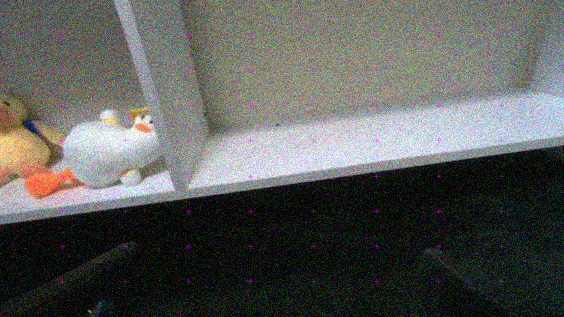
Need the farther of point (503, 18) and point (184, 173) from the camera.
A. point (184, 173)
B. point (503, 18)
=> B
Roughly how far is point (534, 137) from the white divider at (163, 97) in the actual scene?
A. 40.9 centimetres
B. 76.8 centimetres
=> A
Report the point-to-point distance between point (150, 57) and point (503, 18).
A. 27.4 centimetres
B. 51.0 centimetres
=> B
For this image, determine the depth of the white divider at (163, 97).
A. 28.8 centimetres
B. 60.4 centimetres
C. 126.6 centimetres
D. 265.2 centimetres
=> A
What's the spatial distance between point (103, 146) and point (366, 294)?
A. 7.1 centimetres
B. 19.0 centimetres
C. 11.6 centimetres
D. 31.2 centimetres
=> D
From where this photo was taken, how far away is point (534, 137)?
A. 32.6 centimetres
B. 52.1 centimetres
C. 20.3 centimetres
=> A
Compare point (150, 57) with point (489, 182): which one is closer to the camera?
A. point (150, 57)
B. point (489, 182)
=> A
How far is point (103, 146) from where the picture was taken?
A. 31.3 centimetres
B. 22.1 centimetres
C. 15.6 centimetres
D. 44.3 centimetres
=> A
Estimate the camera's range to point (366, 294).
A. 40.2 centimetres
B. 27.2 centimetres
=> B
